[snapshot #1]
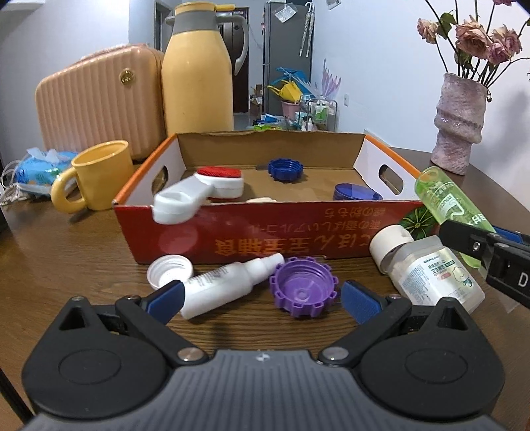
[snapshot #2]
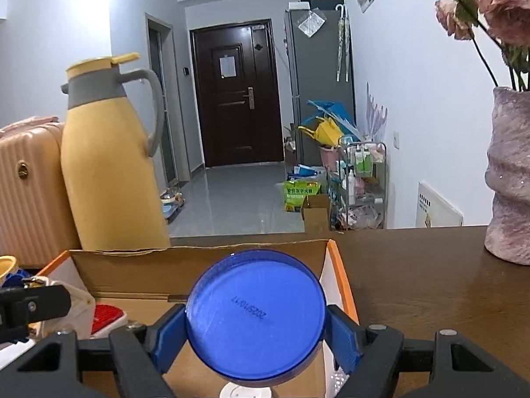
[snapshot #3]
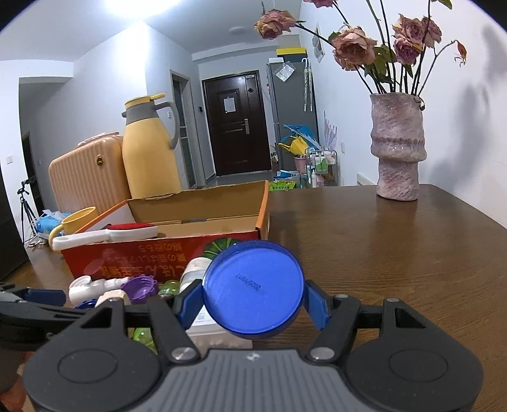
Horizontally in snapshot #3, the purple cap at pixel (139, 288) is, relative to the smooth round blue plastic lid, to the left.
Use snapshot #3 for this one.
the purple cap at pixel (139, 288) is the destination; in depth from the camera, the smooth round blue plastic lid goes farther
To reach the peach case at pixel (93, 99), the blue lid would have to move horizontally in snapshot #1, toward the left.
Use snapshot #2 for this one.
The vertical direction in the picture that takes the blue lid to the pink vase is up.
